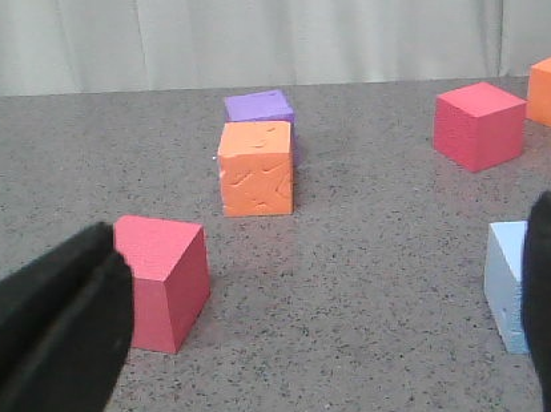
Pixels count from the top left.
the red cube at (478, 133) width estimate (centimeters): 8.5
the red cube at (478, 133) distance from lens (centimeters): 60.5
